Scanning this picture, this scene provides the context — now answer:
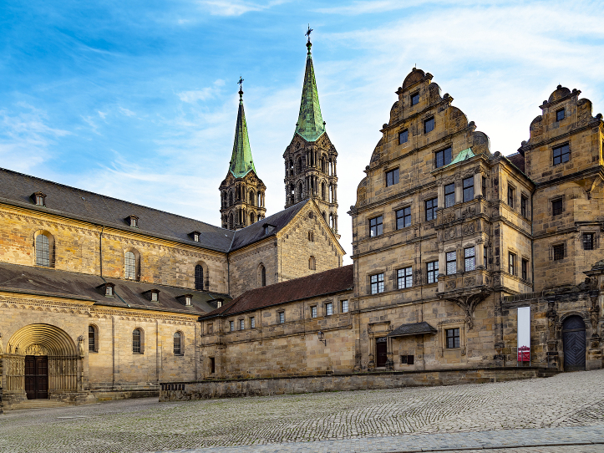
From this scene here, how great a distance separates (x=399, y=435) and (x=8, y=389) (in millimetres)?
32548

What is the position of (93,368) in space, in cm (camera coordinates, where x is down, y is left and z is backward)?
(979, 1439, -4010)

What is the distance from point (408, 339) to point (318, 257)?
26.2 metres

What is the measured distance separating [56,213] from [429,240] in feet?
95.9

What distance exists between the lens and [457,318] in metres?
28.2

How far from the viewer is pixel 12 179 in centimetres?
4476

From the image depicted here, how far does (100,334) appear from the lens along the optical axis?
41.0 metres

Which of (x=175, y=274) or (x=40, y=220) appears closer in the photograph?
(x=40, y=220)

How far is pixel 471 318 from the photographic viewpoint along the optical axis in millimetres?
27529

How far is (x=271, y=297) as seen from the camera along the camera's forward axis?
40.3 m

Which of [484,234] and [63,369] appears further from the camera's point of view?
[63,369]

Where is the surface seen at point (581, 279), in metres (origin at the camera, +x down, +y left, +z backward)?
(2.66, -14.03, -29.45)

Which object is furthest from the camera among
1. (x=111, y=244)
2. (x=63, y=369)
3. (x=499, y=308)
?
(x=111, y=244)

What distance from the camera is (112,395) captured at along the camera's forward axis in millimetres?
39310

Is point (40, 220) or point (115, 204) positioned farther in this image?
point (115, 204)

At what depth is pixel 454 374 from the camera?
2251 centimetres

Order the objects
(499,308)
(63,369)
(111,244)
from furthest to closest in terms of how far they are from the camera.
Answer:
(111,244)
(63,369)
(499,308)

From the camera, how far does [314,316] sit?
36109 mm

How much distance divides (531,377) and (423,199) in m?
11.2

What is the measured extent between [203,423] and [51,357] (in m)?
26.6

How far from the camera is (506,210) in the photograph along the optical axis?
2867cm

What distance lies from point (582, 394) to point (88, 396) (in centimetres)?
3075

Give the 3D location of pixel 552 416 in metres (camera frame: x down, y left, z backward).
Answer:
(3.77, -4.97, -11.63)
